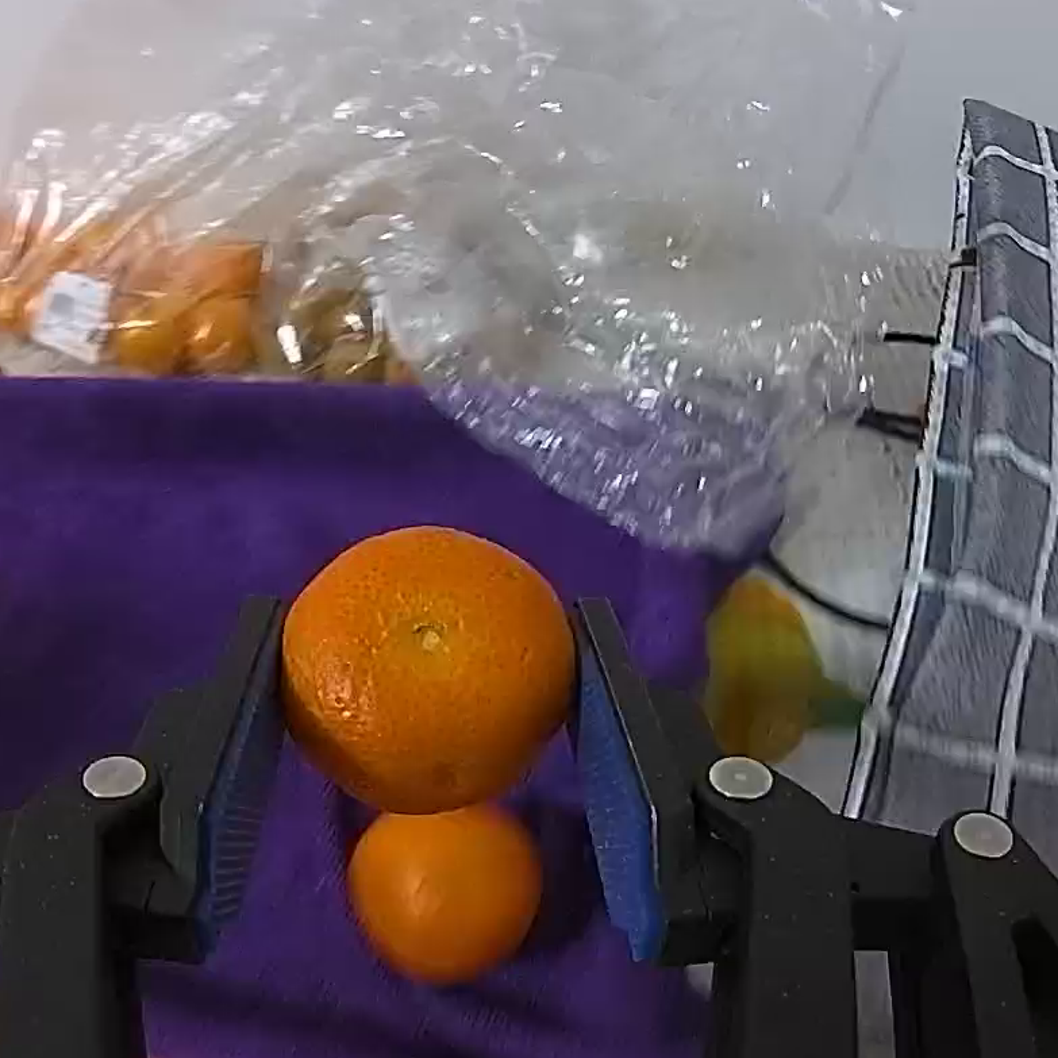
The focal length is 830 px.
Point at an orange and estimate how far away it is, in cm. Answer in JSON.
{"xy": [429, 649], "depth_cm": 9.7}
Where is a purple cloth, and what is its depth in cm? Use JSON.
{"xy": [99, 522], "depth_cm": 29.3}
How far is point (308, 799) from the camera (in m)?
0.20
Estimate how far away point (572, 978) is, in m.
0.14
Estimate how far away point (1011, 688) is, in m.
0.17
